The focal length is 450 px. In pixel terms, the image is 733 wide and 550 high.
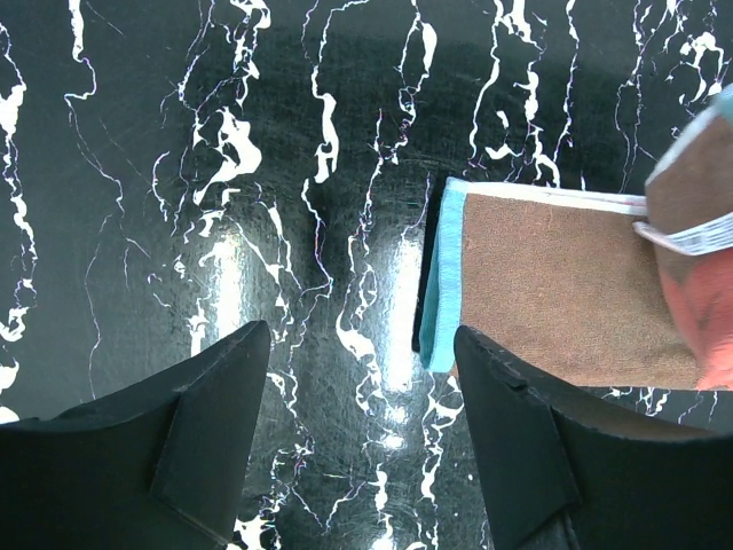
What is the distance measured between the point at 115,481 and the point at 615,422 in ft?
0.24

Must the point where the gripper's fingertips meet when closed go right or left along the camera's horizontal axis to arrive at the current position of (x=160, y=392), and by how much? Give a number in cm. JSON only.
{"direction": "left", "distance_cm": 3.8}

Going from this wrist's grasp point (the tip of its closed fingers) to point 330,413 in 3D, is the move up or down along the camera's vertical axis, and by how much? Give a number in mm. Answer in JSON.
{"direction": "down", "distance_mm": 69}

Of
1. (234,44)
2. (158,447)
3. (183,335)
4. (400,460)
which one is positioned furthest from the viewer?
(400,460)

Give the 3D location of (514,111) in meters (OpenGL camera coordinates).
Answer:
(0.092, 0.105, -0.278)

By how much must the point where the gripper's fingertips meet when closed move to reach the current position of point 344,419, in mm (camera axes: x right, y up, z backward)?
(-14, -74, -147)

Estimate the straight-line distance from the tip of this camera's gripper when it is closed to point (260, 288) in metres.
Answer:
0.14

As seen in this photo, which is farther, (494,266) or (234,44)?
(494,266)

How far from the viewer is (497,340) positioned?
0.29 meters

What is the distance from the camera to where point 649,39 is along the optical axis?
28.1 cm

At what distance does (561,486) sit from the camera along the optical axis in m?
0.07

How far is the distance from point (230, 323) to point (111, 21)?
0.18m

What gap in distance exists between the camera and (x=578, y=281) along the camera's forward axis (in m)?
0.30

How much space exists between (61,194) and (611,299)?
352 mm

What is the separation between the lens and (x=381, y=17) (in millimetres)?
261

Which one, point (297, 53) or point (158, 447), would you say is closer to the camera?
point (158, 447)

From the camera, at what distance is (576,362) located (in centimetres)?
30.3

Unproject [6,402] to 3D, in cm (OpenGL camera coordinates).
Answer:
(-22.1, -7.5, -27.0)

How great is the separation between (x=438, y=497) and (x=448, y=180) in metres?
0.22

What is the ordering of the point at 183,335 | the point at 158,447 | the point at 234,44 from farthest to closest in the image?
the point at 183,335 > the point at 234,44 > the point at 158,447

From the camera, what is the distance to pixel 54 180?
25.5 centimetres

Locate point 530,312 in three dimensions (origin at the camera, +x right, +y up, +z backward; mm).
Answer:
(109, -22, -297)

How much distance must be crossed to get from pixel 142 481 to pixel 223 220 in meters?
0.22

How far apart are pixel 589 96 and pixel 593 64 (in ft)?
0.06

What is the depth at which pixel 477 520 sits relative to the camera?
0.32 metres

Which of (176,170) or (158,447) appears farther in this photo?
(176,170)

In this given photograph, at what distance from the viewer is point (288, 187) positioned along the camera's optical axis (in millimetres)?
270
